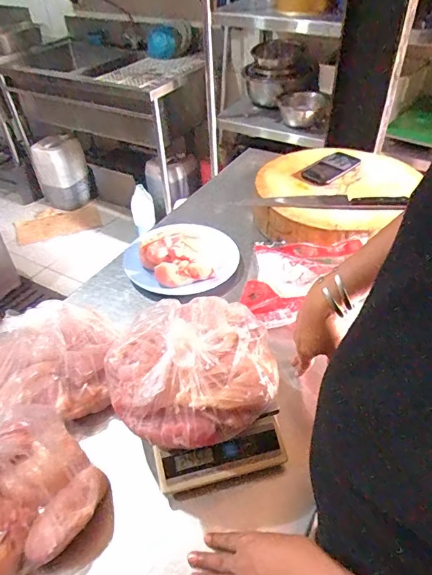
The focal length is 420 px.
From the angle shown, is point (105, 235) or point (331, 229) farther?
point (105, 235)

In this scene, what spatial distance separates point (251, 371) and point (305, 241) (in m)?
0.421

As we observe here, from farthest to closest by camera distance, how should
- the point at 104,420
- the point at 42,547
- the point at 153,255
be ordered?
the point at 153,255 → the point at 104,420 → the point at 42,547

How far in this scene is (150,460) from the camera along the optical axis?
0.566m

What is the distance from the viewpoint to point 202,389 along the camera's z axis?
492mm

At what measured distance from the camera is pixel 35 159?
93.79 inches

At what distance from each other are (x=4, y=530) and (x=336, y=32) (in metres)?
1.875

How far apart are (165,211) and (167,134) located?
0.382 m

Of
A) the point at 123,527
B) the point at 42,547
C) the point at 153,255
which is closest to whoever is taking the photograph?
the point at 42,547

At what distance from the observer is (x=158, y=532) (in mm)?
496

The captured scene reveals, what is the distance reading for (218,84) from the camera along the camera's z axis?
79.99 inches

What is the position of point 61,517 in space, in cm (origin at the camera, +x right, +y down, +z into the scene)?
(-18.3, 27.2, 47.1)

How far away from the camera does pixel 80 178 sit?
2638 mm

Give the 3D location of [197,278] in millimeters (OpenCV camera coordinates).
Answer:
(-35, -16, 823)

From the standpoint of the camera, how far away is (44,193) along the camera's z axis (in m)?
2.588

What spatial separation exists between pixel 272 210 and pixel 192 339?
18.89 inches

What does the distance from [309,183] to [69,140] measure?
1.920m

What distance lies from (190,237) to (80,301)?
0.252m

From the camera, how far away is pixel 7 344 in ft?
1.993

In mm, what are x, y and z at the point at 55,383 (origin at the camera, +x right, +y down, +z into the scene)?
(-231, 140, 596)

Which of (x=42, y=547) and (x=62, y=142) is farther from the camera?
(x=62, y=142)

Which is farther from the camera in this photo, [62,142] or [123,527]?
[62,142]

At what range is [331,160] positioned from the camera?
3.385ft
